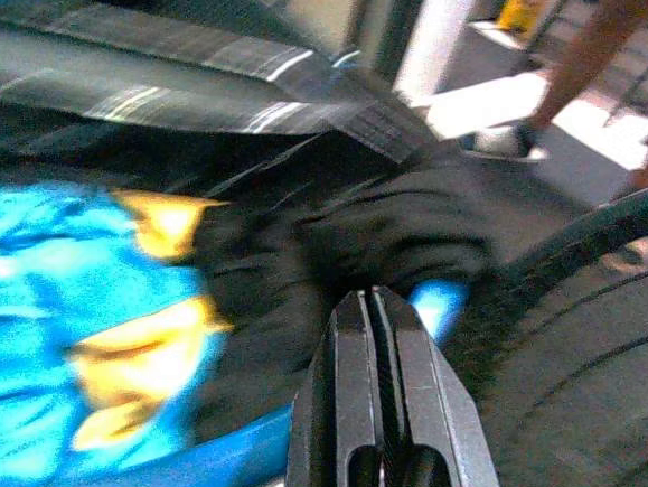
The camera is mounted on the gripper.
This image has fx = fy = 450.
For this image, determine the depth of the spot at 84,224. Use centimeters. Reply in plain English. From where the picture was taken, the spot at 84,224 is about 27 cm away.
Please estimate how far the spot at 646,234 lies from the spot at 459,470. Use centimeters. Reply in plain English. A string stretched from the spot at 646,234 to the spot at 459,470 would measure 19 cm.
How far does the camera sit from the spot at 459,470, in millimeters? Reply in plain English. Relative to the camera, the spot at 459,470 sits at a depth of 66 mm.
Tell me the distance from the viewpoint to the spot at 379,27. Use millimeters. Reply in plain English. The range from the camera to the spot at 379,27 is 1007 mm.
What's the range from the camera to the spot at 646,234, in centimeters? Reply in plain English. From the lens, the spot at 646,234 is about 20 cm away.
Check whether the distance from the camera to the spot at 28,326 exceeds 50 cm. no
